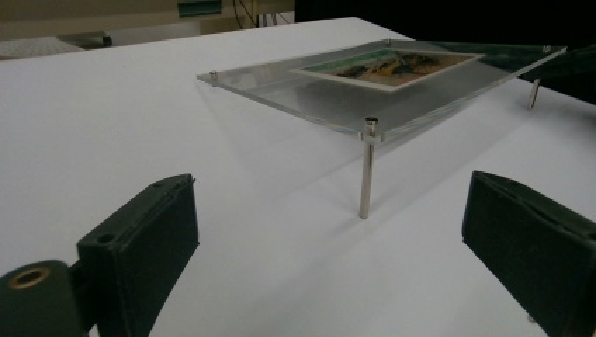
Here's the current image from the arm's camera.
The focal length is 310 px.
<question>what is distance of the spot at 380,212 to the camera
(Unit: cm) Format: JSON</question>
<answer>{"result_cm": 21.4}</answer>
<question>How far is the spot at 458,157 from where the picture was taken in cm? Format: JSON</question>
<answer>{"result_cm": 27.7}</answer>
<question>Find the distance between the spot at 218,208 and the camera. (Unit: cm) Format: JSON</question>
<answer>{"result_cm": 20.2}</answer>
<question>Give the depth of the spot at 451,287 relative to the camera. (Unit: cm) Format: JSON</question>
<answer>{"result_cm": 17.6}</answer>
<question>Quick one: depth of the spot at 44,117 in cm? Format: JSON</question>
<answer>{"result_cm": 25.9}</answer>
